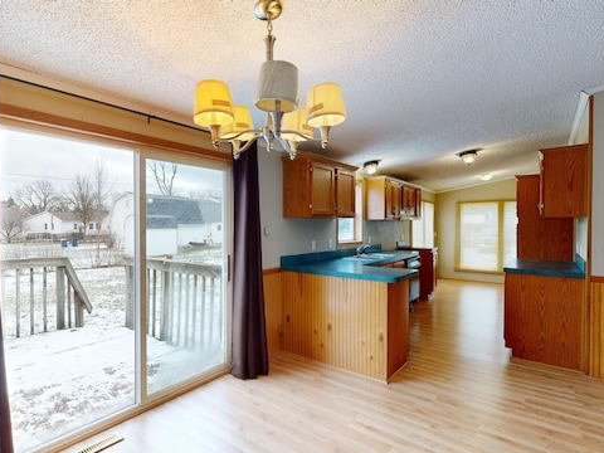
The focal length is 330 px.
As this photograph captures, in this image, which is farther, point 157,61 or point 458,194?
point 458,194

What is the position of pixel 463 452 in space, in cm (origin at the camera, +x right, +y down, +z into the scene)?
(97, 137, 208)

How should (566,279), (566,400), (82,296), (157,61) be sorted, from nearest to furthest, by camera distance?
(157,61)
(82,296)
(566,400)
(566,279)

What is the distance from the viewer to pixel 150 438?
2095mm

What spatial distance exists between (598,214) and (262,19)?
3.29 meters

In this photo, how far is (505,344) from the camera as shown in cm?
374

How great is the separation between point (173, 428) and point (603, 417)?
3.04m

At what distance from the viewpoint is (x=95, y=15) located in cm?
139

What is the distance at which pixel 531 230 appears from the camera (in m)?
4.62

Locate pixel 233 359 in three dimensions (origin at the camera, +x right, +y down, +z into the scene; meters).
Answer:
(-0.66, 1.24, 3.00)

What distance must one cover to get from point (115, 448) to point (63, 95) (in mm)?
2269

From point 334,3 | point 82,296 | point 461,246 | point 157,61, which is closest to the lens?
point 334,3

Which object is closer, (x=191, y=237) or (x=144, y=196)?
(x=144, y=196)

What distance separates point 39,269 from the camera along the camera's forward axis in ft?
6.41

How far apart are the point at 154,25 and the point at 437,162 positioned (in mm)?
4923

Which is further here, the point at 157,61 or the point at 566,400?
the point at 566,400

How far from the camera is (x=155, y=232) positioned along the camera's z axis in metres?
2.53

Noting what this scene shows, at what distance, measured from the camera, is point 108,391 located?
2356mm

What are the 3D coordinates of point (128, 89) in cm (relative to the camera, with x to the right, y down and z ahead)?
(-118, -93, 211)

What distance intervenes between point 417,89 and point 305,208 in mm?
1548

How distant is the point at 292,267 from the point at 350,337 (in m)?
0.92

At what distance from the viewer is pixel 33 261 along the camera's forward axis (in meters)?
1.93

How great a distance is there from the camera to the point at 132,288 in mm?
2386
